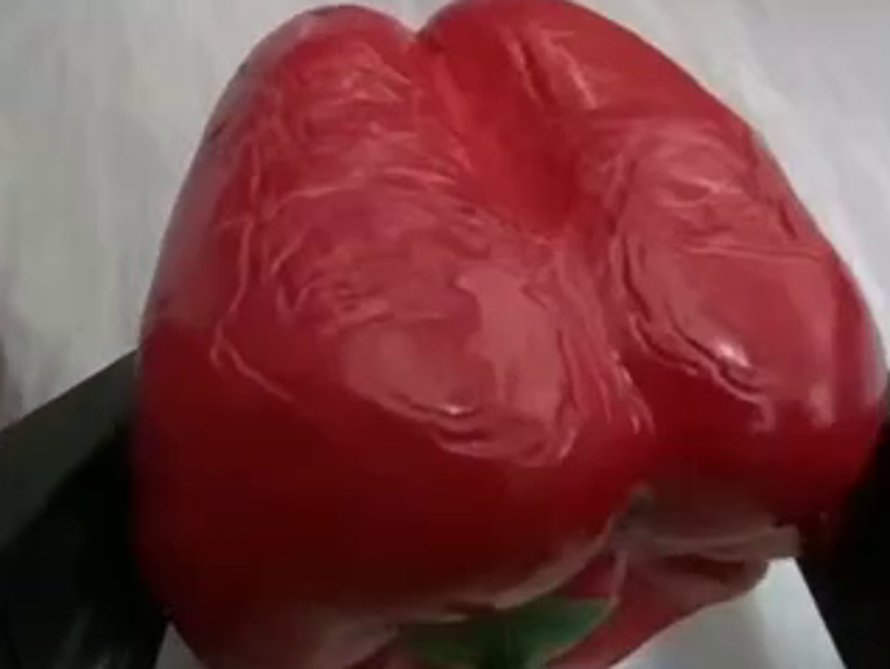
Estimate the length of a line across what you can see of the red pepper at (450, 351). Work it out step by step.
Real span ≈ 6.0 cm
Opposite edges: (141, 351), (880, 351)
Span in the image = 880 − 141 = 739 px
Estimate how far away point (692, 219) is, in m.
0.07
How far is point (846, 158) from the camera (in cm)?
15.0
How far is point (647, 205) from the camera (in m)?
0.07
